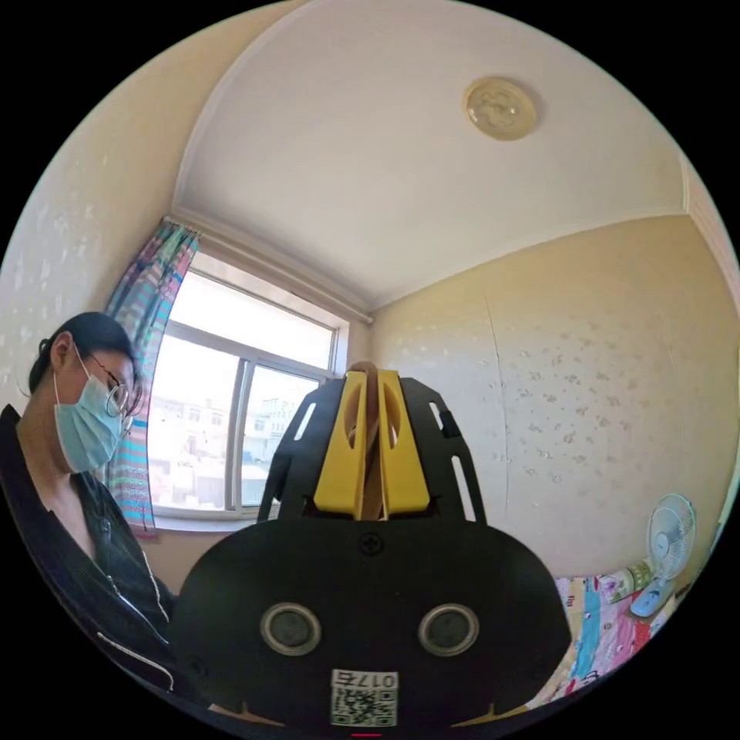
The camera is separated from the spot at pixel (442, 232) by 1456 millimeters.
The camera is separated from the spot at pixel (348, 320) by 2342 millimeters.
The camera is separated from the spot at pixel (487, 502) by 1220 millimeters.
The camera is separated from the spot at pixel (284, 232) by 1476 millimeters.
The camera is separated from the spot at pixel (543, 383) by 1175 millimeters.
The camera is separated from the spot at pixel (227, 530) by 1113 millimeters.
